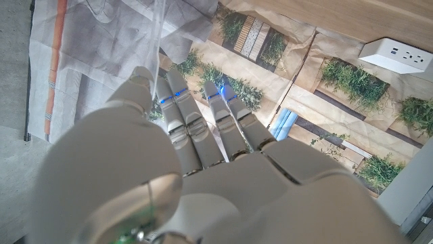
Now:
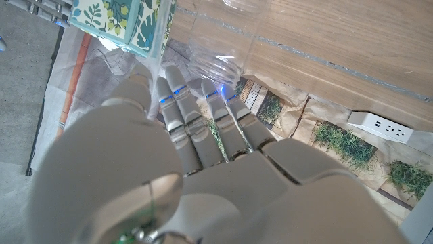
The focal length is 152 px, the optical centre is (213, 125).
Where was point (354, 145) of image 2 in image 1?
[364, 83]
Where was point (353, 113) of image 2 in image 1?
[366, 45]
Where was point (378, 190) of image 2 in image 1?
[387, 130]
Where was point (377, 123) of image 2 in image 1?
[393, 50]
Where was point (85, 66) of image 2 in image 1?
[68, 15]
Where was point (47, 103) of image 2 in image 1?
[33, 61]
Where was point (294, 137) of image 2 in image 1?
[299, 77]
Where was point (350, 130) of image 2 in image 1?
[361, 66]
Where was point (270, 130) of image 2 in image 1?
[273, 72]
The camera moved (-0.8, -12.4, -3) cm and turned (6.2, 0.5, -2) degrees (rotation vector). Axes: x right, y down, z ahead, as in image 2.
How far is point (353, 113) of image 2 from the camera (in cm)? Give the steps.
Same point in image 1: (366, 45)
Lens distortion: small, but non-square pixels can throw off triangulation
Depth ≈ 53.9 cm
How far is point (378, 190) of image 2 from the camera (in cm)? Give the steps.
Same point in image 1: (387, 130)
Lens distortion: small, but non-square pixels can throw off triangulation
Depth ≈ 55.0 cm
